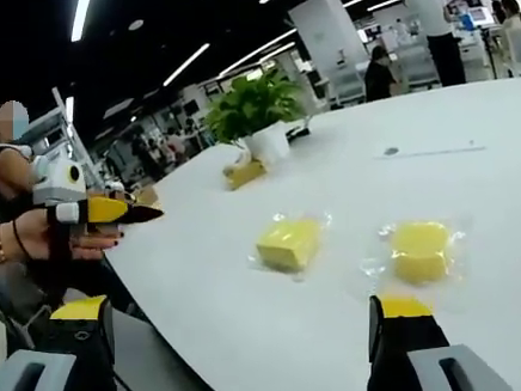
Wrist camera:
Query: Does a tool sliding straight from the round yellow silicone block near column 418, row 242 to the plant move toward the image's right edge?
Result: no
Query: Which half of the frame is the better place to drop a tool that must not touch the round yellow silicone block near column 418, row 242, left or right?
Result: left
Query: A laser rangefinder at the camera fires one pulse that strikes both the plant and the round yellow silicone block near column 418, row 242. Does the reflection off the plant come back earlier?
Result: no
